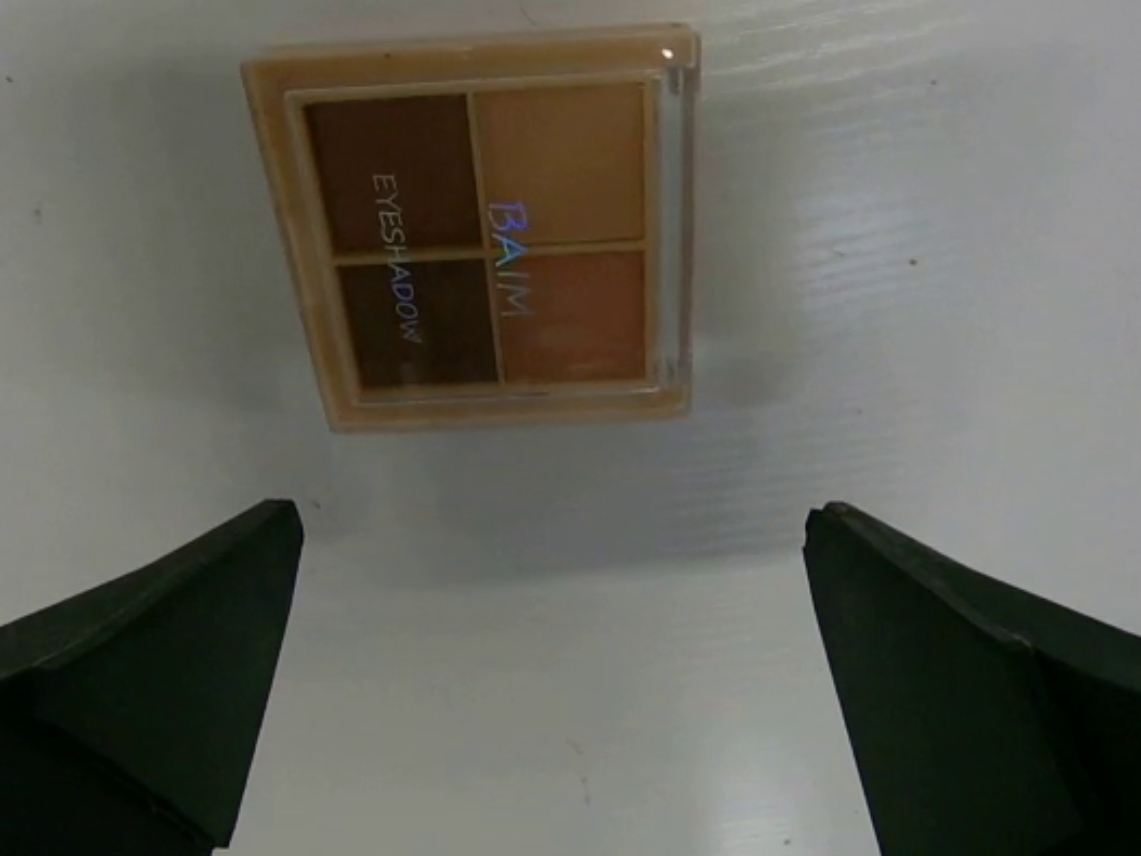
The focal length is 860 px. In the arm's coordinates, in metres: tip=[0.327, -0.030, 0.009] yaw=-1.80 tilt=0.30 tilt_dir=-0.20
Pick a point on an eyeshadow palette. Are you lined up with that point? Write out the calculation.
Eyeshadow palette: at (486, 196)
Spot straight below the gripper: (551, 430)
Offset right in the image ≈ -0.010 m
Offset up in the image ≈ 0.051 m
Image right, in the arm's axes = (cos(yaw), sin(yaw)) = (cos(-1.80), sin(-1.80)) = (-0.227, -0.974)
Image up, in the arm's axes = (-sin(yaw), cos(yaw)) = (0.974, -0.227)
Move = offset right · image right + offset up · image up = -0.010 · (-0.227, -0.974) + 0.051 · (0.974, -0.227) = (0.052, -0.002) m
Target = tip + move = (0.327, -0.030) + (0.052, -0.002) = (0.379, -0.032) m
Distance to move = √(0.052² + (-0.002)²) = 0.052 m
Lined up (within 0.02 m)? 0.052 ≥ 0.02, so no
